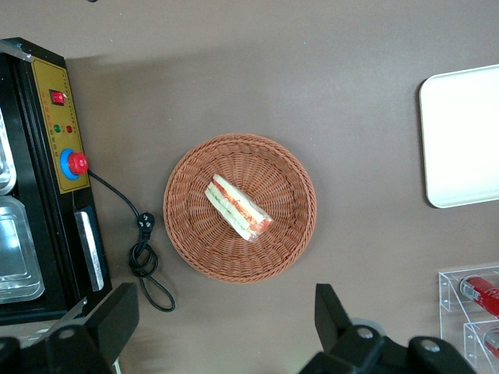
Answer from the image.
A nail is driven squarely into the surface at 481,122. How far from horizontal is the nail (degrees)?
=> 89 degrees
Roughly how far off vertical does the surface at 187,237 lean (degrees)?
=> 32 degrees
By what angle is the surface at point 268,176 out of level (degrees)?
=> 1 degree
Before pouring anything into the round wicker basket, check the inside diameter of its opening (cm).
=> 27.4 cm
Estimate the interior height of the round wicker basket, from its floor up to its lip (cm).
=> 4.3 cm
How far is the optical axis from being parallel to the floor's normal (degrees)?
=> 8 degrees
